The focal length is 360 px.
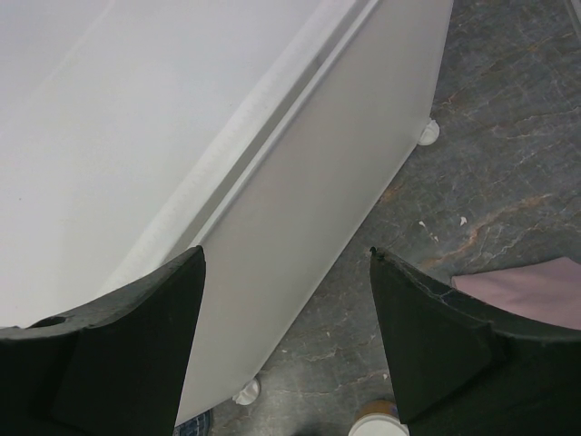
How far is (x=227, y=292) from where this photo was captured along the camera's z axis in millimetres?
227

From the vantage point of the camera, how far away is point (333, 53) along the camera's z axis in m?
0.176

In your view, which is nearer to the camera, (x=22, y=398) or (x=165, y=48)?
(x=22, y=398)

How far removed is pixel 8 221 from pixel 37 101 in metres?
0.080

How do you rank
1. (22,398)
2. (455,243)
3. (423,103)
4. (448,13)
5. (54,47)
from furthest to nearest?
(455,243)
(423,103)
(448,13)
(54,47)
(22,398)

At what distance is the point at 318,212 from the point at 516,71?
14.56 inches

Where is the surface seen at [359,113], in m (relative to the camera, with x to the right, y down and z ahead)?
(0.048, -0.073, 0.243)

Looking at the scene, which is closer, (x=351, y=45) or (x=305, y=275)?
(x=351, y=45)

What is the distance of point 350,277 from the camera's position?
445 millimetres

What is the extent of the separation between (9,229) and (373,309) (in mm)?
361

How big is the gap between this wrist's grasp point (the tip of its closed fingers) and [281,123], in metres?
0.068

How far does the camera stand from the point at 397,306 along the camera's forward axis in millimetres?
114

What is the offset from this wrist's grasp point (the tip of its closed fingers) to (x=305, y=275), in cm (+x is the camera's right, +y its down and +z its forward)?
(1.7, 4.2, 22.1)

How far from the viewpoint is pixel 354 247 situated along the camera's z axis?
1.487 ft

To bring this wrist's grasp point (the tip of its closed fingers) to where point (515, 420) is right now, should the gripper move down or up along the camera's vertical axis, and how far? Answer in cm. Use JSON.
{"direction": "down", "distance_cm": 1.8}

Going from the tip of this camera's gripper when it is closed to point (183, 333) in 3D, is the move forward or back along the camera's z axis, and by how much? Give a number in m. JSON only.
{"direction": "back", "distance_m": 0.029}

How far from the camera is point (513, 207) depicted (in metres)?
0.416

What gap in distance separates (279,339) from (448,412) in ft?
1.229

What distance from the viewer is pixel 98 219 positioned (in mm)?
186

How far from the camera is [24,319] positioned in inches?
7.16

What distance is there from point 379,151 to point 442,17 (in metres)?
0.118

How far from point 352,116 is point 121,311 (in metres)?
0.196

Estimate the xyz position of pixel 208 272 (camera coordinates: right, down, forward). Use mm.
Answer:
(-44, 28, 191)

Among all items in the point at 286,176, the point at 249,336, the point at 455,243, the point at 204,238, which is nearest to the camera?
the point at 204,238

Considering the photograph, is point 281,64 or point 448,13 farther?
point 448,13

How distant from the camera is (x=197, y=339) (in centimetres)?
23.1

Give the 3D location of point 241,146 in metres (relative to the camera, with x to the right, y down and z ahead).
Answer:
(-0.023, -0.035, 0.169)
